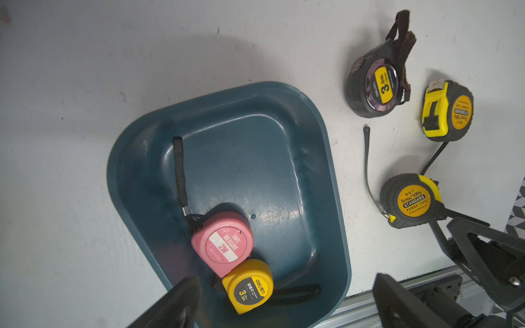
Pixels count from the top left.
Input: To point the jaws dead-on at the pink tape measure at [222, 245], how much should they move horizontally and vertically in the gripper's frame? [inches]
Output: To line the gripper up with the pink tape measure at [222, 245] in its own frame, it should move 2.3 in to the left and 3.0 in down.
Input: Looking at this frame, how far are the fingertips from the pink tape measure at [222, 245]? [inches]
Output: 5.2 in, roughly.
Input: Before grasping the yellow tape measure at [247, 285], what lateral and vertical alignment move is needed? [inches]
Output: Move the gripper 1.3 in to the left and 5.2 in down.
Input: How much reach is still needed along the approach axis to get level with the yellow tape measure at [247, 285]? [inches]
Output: Close to 3.2 in.
